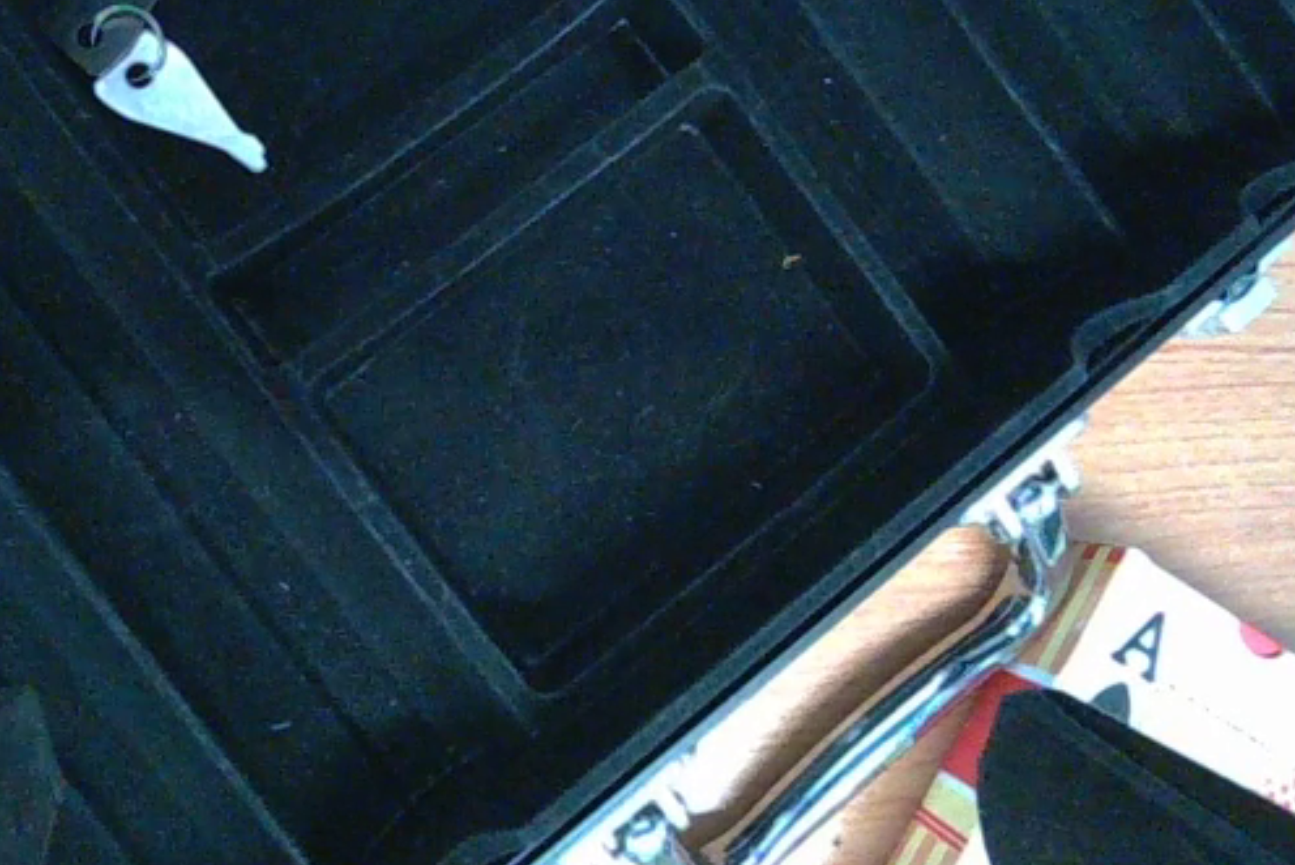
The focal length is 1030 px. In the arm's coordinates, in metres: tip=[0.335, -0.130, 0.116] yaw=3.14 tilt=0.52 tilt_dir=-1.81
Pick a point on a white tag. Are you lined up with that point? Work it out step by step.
White tag: pixel (181, 105)
Where the gripper would land: (456, 627)
Error right in the image: about -0.050 m
Error up in the image: about 0.094 m
Image right, in the arm's axes = (cos(yaw), sin(yaw)) = (cos(3.14), sin(3.14)) = (-1.000, 0.002)
Image up, in the arm's axes = (-sin(yaw), cos(yaw)) = (-0.002, -1.000)
Move = error right * image right + error up * image up = -0.050 * (-1.000, 0.002) + 0.094 * (-0.002, -1.000) = (0.050, -0.094) m
Target = tip + move = (0.335, -0.130) + (0.050, -0.094) = (0.385, -0.224) m
Length of the move = sqrt(0.050^2 + (-0.094)^2) = 0.106 m
Lined up (within 0.02 m)? 0.106 >= 0.02, so no
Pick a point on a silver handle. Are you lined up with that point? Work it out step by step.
Silver handle: pixel (1027, 518)
Where the gripper would land: (456, 627)
Error right in the image: about 0.105 m
Error up in the image: about 0.017 m
Image right, in the arm's axes = (cos(yaw), sin(yaw)) = (cos(3.14), sin(3.14)) = (-1.000, 0.002)
Image up, in the arm's axes = (-sin(yaw), cos(yaw)) = (-0.002, -1.000)
Move = error right * image right + error up * image up = 0.105 * (-1.000, 0.002) + 0.017 * (-0.002, -1.000) = (-0.105, -0.017) m
Target = tip + move = (0.335, -0.130) + (-0.105, -0.017) = (0.230, -0.147) m
Length of the move = sqrt((-0.105)^2 + (-0.017)^2) = 0.106 m
Lined up (within 0.02 m)? 0.106 >= 0.02, so no
